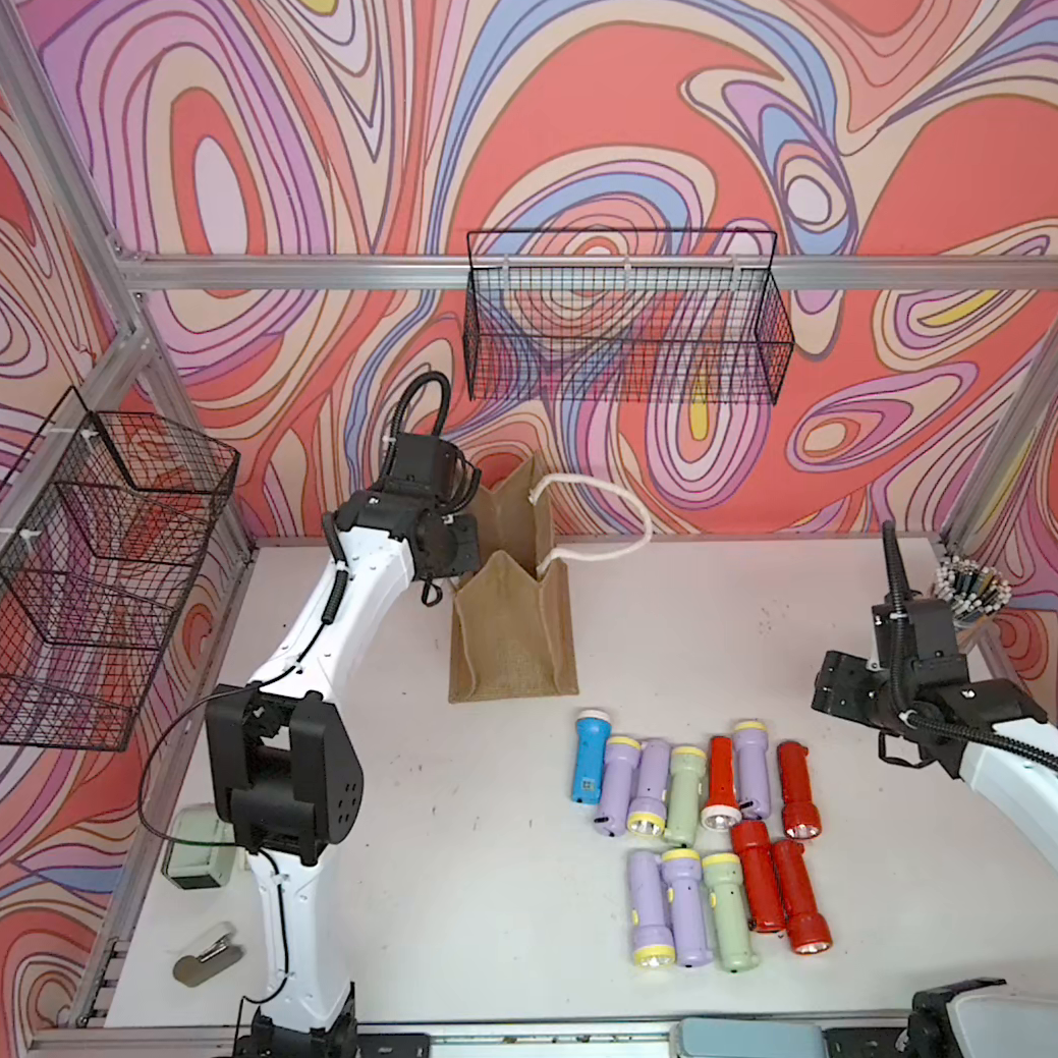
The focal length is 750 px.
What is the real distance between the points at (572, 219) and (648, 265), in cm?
10.4
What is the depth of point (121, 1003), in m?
0.808
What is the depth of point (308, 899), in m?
0.580
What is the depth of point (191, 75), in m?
0.766
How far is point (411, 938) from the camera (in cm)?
96.2
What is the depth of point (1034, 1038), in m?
0.558
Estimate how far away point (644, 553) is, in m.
0.931
